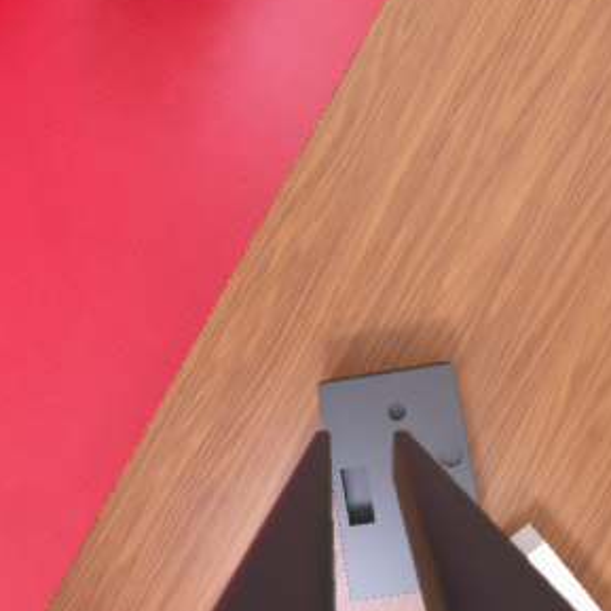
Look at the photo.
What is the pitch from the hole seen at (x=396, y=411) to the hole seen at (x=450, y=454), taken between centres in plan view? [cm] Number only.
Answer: 4.8
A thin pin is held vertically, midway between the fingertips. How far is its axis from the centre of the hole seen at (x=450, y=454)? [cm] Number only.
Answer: 7.8
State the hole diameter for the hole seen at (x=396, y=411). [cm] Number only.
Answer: 1.3
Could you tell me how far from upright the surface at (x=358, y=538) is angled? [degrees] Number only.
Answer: 89
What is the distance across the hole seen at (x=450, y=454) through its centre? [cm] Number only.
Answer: 1.7
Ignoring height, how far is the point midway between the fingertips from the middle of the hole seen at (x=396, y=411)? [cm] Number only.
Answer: 3.0
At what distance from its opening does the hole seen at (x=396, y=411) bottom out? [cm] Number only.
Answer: 0.7
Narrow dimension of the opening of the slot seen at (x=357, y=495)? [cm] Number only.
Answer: 1.9
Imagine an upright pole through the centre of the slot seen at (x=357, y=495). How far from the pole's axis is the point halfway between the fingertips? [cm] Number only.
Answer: 8.2
